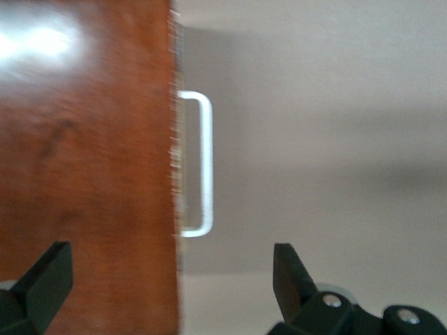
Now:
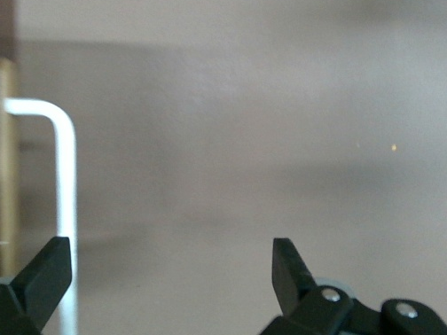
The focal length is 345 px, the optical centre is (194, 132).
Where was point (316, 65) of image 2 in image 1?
[445, 49]
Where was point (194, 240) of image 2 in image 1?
[352, 160]
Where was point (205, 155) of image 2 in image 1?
[363, 109]
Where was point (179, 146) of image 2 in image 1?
[348, 103]
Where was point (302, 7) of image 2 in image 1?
[441, 7]
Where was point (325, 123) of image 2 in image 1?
[446, 90]
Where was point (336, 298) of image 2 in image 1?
on the gripper
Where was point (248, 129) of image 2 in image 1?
[393, 93]
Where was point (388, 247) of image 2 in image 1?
out of view
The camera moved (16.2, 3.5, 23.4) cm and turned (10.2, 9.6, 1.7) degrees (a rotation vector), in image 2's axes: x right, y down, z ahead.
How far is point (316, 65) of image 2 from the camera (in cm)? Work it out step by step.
Match in image 1: (445, 49)
Lens distortion: small
With the camera's turn undone = (445, 49) rotated by (-10.2, -9.6, -1.7) degrees = (359, 111)
Shift in y = 111 - 65 = 46 px
Pixels from centre = 111 - 132 = -21 px
Depth = (focal length * move down - pixels from centre * move ahead) / shift = (345 * 3.5 - (-21) * 23.4) / 46 = (1207.5 - (-491.4)) / 46 = 1698.9 / 46 = 36.9 cm
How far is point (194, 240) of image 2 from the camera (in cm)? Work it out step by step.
Match in image 1: (352, 160)
Lens distortion: small
With the camera's turn undone = (352, 160) rotated by (-10.2, -9.6, -1.7) degrees = (291, 216)
Shift in x = 291 - 194 = 97 px
Pixels from centre = 291 - 194 = 97 px
Depth = (focal length * move right - pixels from centre * move ahead) / shift = (345 * 16.2 - 97 * 23.4) / 97 = (5589 - 2269.8) / 97 = 3319.2 / 97 = 34.2 cm
